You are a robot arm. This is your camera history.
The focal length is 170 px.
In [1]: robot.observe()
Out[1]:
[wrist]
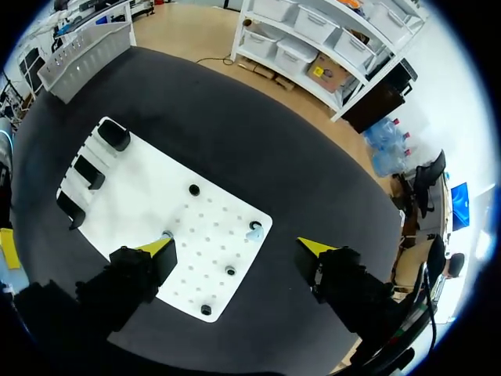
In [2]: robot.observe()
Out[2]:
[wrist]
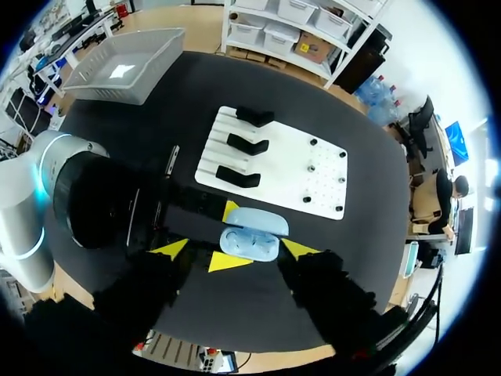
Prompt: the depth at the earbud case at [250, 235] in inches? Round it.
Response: 5 inches.

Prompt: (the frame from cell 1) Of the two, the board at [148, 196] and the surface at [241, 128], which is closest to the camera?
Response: The board at [148, 196].

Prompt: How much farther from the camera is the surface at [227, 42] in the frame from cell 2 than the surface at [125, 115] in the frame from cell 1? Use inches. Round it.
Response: 39 inches.

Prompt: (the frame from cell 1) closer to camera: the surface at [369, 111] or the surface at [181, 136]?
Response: The surface at [181, 136].

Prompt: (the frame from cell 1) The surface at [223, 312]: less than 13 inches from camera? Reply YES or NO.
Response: YES.

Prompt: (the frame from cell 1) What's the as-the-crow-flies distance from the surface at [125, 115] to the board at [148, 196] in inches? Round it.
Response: 6 inches.

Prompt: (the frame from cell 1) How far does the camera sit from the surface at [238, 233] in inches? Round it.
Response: 7 inches.

